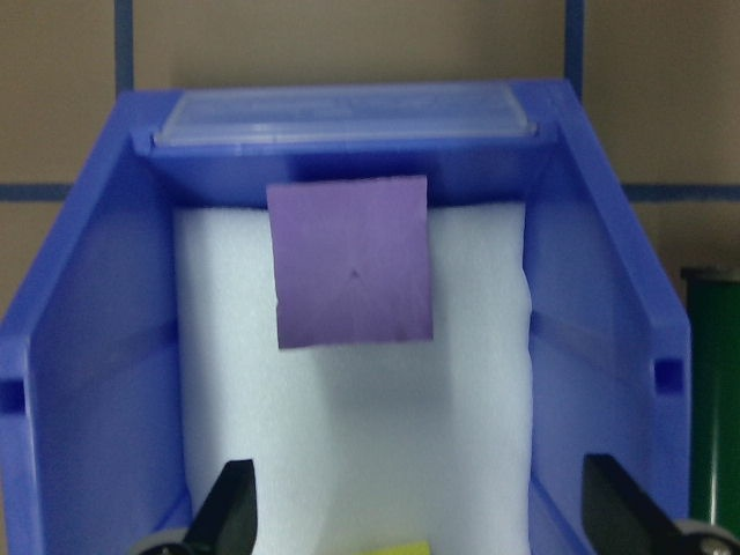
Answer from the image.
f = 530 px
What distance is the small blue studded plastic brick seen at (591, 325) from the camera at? I can't spot any small blue studded plastic brick.
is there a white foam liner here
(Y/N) Y
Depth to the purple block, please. Looks like 8.0 in.
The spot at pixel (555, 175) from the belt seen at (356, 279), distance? I don't see the belt anywhere in the frame.
